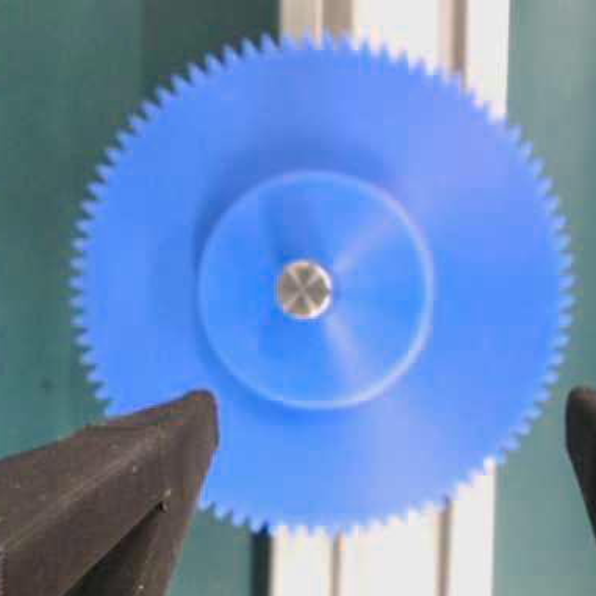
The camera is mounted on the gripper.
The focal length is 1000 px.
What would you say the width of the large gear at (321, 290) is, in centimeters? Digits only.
11.6
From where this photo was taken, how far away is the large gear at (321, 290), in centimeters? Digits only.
21.1
